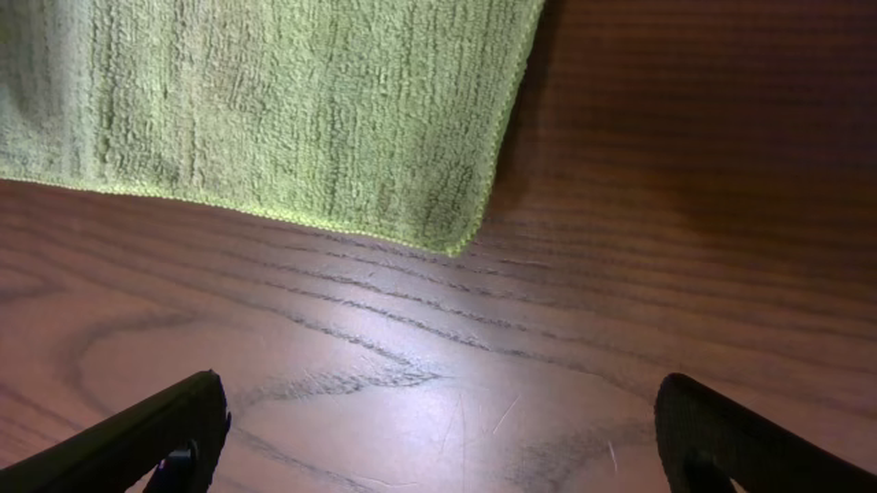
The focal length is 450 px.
- in-hand camera vertical offset from the gripper axis to the lime-green cloth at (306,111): Up 5 cm.
- the lime-green cloth lateral offset from jaws: Left 5 cm.
